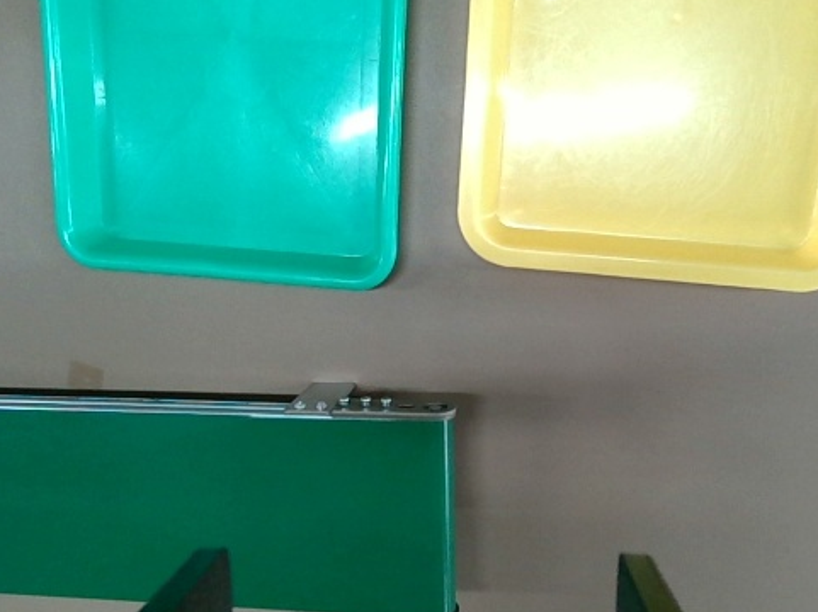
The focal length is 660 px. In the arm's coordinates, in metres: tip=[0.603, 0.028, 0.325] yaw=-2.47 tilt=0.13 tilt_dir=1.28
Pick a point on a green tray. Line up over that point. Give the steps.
Green tray: pixel (225, 53)
Going straight down, the gripper lands at: (502, 325)
Offset right in the picture ≈ -0.194 m
Offset up in the picture ≈ 0.196 m
Picture right, in the arm's axes = (cos(yaw), sin(yaw)) = (cos(-2.47), sin(-2.47)) = (-0.783, -0.622)
Picture up, in the arm's axes = (-sin(yaw), cos(yaw)) = (0.622, -0.783)
Move = offset right × picture right + offset up × picture up = -0.194 × (-0.783, -0.622) + 0.196 × (0.622, -0.783) = (0.274, -0.033) m
New position = tip + move = (0.603, 0.028) + (0.274, -0.033) = (0.877, -0.005) m
Distance to move = √(0.274² + (-0.033)²) = 0.276 m
Lined up already (within 0.02 m)? 0.276 ≥ 0.02, so no
